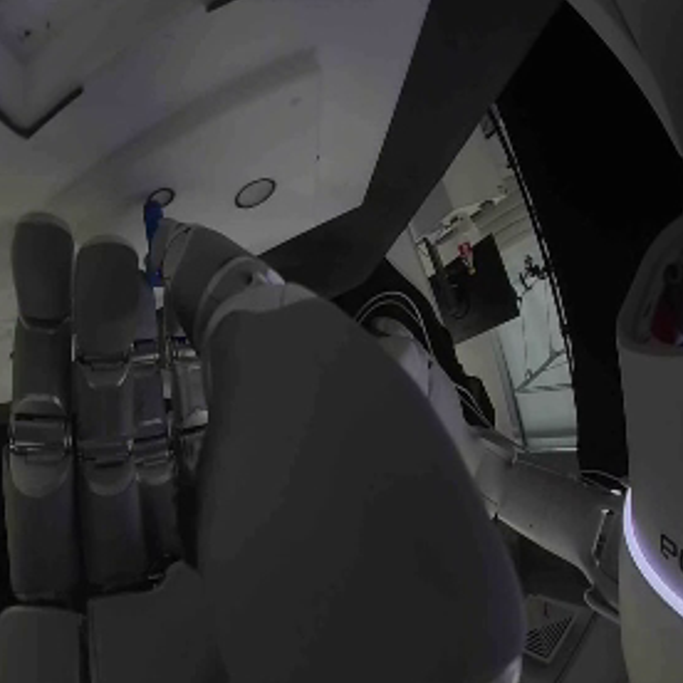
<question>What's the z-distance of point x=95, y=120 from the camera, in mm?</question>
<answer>72mm</answer>
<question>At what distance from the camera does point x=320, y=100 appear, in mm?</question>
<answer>124mm</answer>
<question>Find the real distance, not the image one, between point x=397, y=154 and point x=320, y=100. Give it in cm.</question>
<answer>10.3cm</answer>
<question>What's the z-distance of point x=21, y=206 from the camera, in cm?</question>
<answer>7.7cm</answer>
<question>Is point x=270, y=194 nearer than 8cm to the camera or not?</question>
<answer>no</answer>
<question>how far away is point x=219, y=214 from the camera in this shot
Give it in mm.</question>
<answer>161mm</answer>
